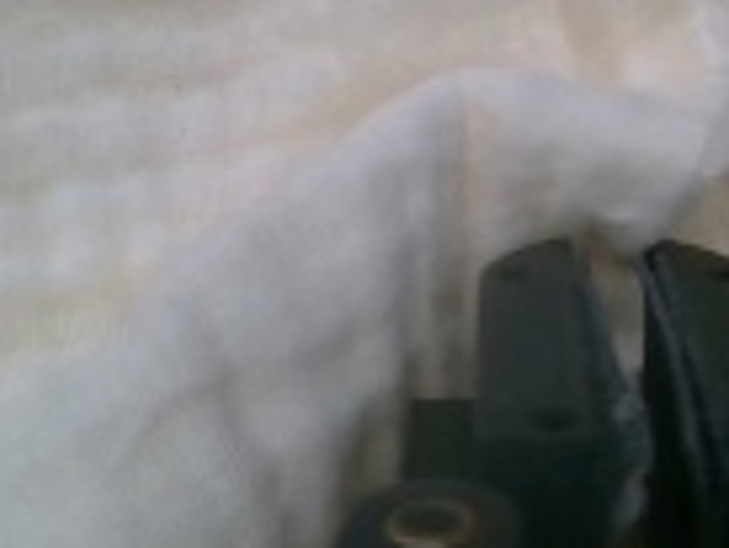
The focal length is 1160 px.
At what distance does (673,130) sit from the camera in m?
0.098

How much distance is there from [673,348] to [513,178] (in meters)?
0.022

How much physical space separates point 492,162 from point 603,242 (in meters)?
0.012

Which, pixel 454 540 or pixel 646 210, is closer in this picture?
pixel 454 540

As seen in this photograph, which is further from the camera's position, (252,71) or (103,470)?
(252,71)

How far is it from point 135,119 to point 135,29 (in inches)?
0.44

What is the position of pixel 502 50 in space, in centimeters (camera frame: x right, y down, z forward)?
(1.4, -2.2, 11.4)

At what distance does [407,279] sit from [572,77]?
26 millimetres

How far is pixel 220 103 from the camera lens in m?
0.111

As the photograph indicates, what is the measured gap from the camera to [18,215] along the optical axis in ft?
0.341

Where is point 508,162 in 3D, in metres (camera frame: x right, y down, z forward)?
(0.012, -0.009, 0.098)

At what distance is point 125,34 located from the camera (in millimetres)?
115

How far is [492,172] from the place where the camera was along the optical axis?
98mm

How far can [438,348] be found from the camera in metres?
0.095

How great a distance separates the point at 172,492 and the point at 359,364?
0.017 m

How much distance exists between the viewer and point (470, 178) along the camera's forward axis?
9.8 centimetres

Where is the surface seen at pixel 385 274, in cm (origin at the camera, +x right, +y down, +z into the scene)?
(0.2, 0.0, 9.5)

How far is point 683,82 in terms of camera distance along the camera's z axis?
0.343ft

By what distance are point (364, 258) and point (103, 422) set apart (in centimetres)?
2.4

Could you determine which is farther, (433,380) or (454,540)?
(433,380)

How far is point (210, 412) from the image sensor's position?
0.289 ft
